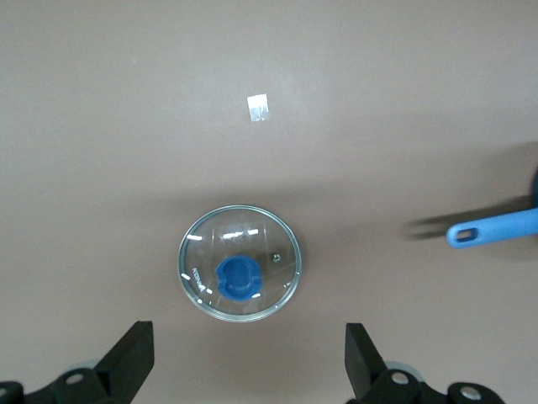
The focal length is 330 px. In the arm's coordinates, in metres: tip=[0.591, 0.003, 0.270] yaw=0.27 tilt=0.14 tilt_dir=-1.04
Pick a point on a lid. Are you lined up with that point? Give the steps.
Lid: pixel (269, 244)
Going straight down, the gripper lands at: (255, 205)
Offset right in the picture: about 0.017 m
Offset up in the picture: about -0.055 m
Picture right, in the arm's axes = (cos(yaw), sin(yaw)) = (cos(0.27), sin(0.27)) = (0.964, 0.267)
Picture up, in the arm's axes = (-sin(yaw), cos(yaw)) = (-0.267, 0.964)
Move = offset right * picture right + offset up * picture up = 0.017 * (0.964, 0.267) + (-0.055) * (-0.267, 0.964) = (0.031, -0.048) m
Target = tip + move = (0.591, 0.003) + (0.031, -0.048) = (0.622, -0.045) m
Distance to move = sqrt(0.031^2 + (-0.048)^2) = 0.057 m
Lined up (within 0.02 m)? 0.057 >= 0.02, so no
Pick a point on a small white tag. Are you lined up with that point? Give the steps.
Small white tag: pixel (260, 107)
Going straight down, the gripper lands at: (255, 205)
Offset right in the picture: about 0.010 m
Offset up in the picture: about 0.126 m
Picture right, in the arm's axes = (cos(yaw), sin(yaw)) = (cos(0.27), sin(0.27)) = (0.964, 0.267)
Picture up, in the arm's axes = (-sin(yaw), cos(yaw)) = (-0.267, 0.964)
Move = offset right * picture right + offset up * picture up = 0.010 * (0.964, 0.267) + 0.126 * (-0.267, 0.964) = (-0.024, 0.124) m
Target = tip + move = (0.591, 0.003) + (-0.024, 0.124) = (0.567, 0.127) m
Distance to move = sqrt((-0.024)^2 + 0.124^2) = 0.126 m
Lined up (within 0.02 m)? 0.126 >= 0.02, so no
